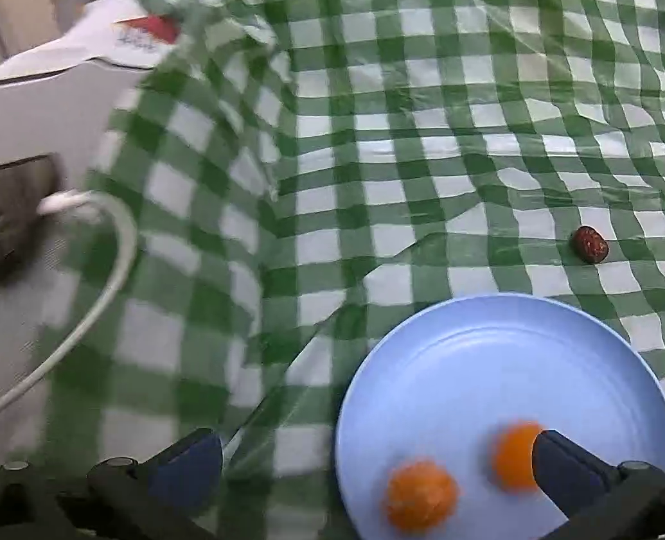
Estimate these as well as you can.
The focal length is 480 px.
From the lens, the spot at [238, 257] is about 12.3 in away.
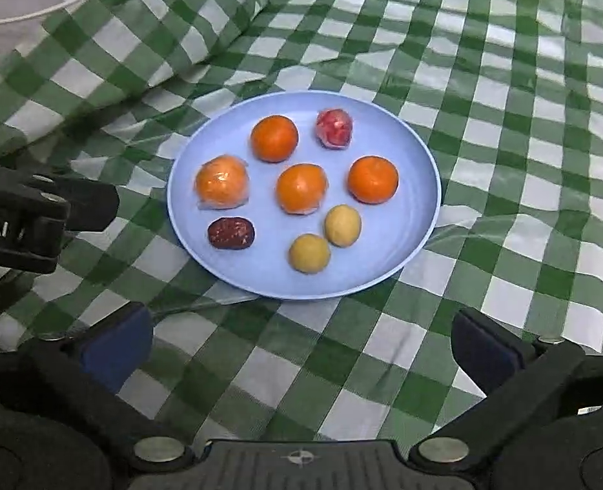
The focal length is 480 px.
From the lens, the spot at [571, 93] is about 16.8 in away.
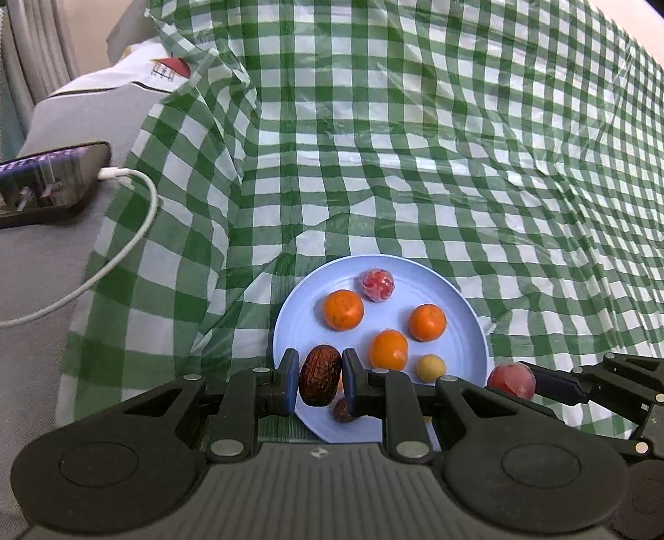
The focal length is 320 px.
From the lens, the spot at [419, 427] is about 2.6 in away.
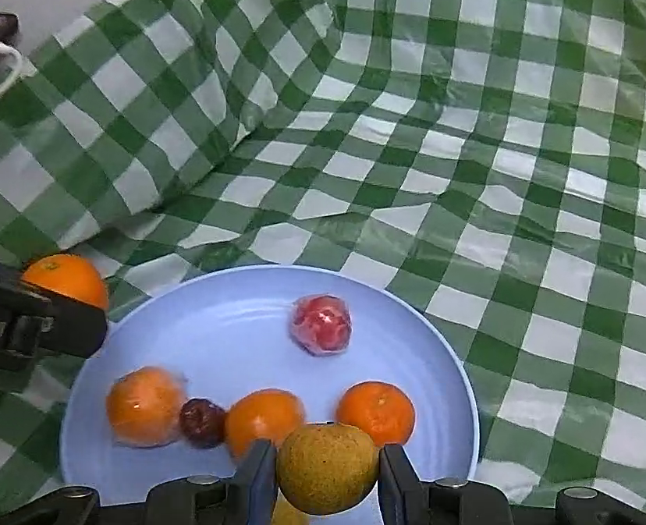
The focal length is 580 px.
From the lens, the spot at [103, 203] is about 13.6 in away.
